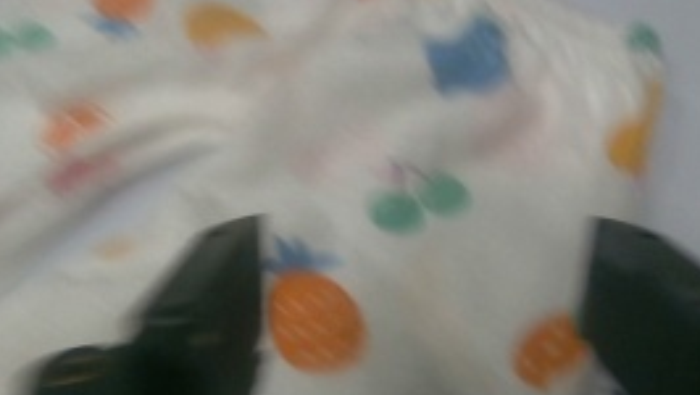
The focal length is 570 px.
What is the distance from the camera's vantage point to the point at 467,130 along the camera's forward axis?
0.623 feet

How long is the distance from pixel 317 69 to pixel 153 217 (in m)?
0.08

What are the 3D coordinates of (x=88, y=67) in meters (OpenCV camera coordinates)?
(-0.100, -0.050, 0.225)

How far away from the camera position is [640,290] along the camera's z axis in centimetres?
7.7

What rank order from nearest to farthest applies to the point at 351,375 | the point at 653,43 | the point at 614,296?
the point at 614,296, the point at 351,375, the point at 653,43

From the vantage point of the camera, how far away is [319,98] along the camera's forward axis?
0.20 meters

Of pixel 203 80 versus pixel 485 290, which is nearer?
pixel 485 290

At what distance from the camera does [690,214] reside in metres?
0.16

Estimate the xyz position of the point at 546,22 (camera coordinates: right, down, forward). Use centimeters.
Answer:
(7.3, -6.4, 21.2)

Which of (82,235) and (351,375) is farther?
(82,235)

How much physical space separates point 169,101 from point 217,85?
18mm

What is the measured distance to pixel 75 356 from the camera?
0.213 feet

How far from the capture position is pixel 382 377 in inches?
5.92

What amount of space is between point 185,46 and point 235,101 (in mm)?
39

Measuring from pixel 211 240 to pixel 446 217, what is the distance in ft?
0.32

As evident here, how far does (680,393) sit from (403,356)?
0.298 ft

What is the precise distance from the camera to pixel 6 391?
0.16 m

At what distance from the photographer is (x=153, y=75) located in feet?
0.72

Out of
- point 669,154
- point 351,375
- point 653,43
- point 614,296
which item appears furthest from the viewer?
point 653,43

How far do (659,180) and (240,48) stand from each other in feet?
0.51

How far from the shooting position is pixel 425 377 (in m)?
0.15

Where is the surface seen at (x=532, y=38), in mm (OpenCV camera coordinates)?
(67, -58, 209)

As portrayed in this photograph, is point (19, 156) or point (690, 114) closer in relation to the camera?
point (690, 114)
